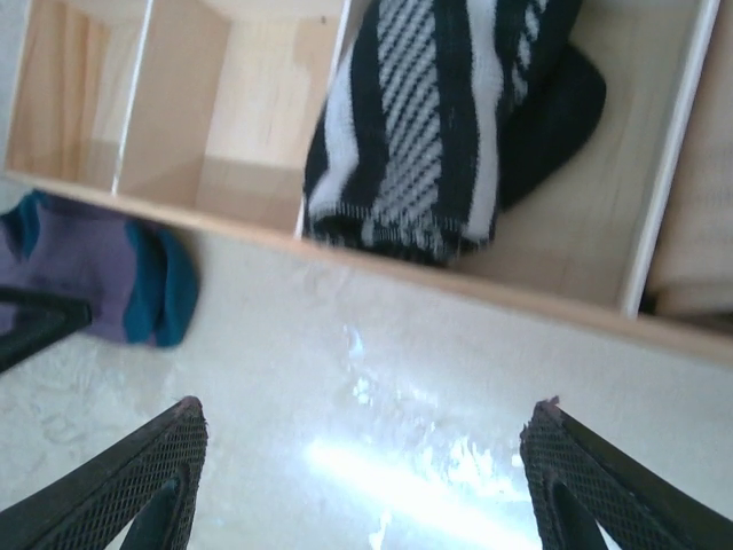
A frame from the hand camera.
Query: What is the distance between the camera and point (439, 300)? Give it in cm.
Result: 19.1 cm.
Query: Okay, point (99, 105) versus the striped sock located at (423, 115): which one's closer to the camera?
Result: The striped sock located at (423, 115).
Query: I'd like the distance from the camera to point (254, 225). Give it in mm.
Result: 236 mm.
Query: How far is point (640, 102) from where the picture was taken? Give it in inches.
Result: 6.1 in.
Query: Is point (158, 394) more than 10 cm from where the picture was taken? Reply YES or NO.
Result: YES.
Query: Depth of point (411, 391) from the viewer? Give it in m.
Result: 0.194 m.
